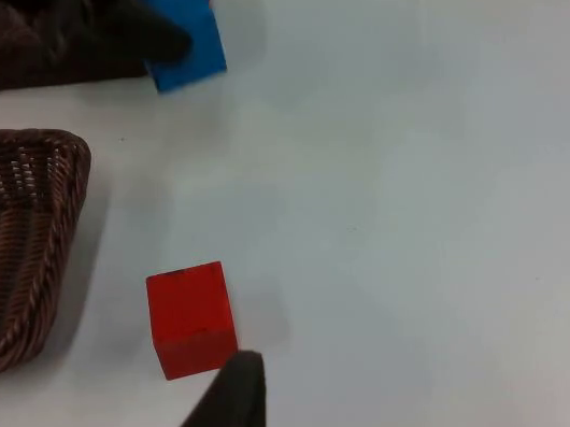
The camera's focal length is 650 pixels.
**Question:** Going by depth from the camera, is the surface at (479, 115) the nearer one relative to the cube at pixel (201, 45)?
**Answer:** no

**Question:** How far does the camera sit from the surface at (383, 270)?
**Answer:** 0.467 m

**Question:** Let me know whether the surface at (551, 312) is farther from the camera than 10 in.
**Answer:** yes

